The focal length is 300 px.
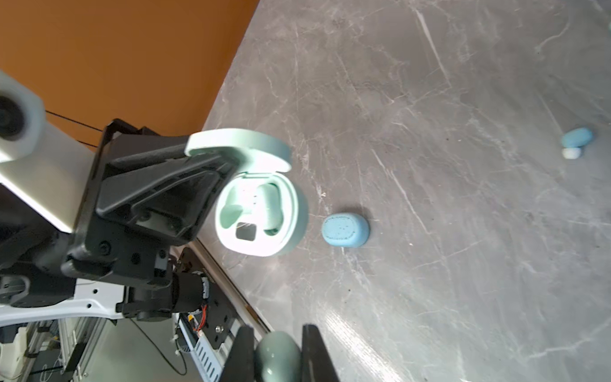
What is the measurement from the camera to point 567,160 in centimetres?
29.6

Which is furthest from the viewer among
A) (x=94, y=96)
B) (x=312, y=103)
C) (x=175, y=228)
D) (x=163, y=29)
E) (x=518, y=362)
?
(x=163, y=29)

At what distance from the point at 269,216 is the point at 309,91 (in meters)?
0.40

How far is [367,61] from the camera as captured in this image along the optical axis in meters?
0.45

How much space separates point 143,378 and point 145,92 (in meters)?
0.56

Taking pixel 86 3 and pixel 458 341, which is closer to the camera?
pixel 458 341

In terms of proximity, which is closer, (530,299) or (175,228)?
(175,228)

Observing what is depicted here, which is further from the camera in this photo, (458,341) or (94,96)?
(94,96)

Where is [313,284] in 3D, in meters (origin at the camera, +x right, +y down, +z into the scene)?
(0.008, 0.119, 0.426)

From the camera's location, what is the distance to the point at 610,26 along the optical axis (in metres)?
0.29

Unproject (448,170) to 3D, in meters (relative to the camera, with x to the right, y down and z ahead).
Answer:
(0.159, -0.023, 0.353)

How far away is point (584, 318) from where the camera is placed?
10.68 inches

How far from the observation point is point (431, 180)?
1.188 ft

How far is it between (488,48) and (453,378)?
1.083ft

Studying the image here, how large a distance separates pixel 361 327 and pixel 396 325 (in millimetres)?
42

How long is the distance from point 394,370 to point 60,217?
1.110 feet

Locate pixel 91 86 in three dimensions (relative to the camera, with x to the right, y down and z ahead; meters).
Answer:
(-0.437, -0.200, 0.563)

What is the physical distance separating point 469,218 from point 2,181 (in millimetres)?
374

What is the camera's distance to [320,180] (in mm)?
456

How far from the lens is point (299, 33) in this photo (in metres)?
0.56

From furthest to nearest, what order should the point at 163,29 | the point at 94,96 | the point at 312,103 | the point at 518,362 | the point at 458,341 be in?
the point at 163,29 > the point at 94,96 > the point at 312,103 > the point at 458,341 > the point at 518,362

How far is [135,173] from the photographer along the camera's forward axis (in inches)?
6.31

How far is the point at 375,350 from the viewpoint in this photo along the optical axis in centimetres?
36.0
